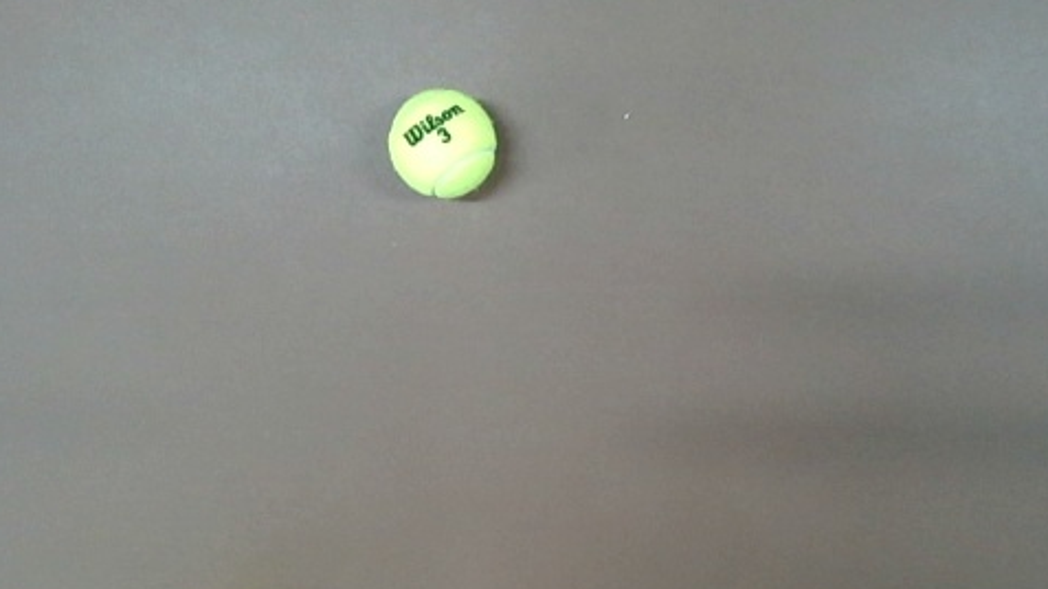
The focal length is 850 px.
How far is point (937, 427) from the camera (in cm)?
61.9
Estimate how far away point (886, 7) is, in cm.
55.6
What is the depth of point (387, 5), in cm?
56.4
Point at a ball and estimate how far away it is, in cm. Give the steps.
Location: (442, 141)
Opposite edges: (442, 91), (442, 198)
Size in the image = 198 - 91 = 107 px
Actual size: about 6.6 cm
Distance = focal length * actual size / size in the image = 850 * 6.6 / 107 = 52.4 cm
